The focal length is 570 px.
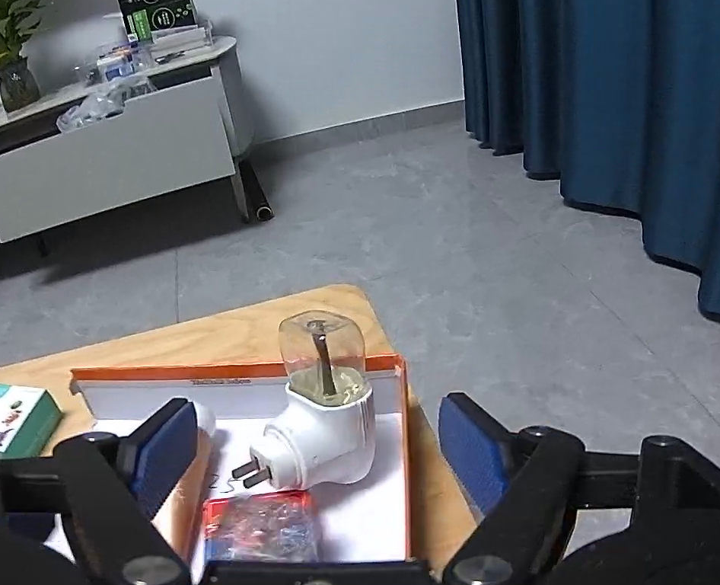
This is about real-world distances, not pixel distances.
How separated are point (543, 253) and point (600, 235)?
0.519 ft

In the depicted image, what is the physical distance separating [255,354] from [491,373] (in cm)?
57.6

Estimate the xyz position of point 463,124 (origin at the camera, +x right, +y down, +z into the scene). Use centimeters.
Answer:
(35.5, -56.4, 184.4)

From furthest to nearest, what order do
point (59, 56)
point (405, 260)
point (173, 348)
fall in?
point (59, 56) > point (405, 260) > point (173, 348)

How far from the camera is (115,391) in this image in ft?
1.201

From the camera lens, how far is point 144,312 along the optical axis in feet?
3.909

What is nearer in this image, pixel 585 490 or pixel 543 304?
pixel 585 490

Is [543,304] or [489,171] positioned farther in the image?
[489,171]

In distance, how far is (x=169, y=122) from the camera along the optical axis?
1153 mm

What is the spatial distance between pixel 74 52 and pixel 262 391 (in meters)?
1.515

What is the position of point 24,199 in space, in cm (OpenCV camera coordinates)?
(-76.9, -21.1, 113.2)

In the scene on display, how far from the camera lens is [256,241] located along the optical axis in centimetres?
138.3

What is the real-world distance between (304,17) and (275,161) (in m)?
0.470

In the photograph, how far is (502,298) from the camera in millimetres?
1083

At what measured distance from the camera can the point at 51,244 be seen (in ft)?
4.997

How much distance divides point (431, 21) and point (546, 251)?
89.4cm

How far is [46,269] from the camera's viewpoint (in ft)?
4.620

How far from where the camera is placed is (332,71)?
1.666 metres

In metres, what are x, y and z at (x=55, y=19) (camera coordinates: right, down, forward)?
(-0.871, -0.791, 1.331)

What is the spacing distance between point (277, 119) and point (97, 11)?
0.658 metres

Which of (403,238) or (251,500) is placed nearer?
(251,500)

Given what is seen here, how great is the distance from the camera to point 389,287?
115.4 cm

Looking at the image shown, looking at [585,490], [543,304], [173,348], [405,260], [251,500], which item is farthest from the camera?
[405,260]
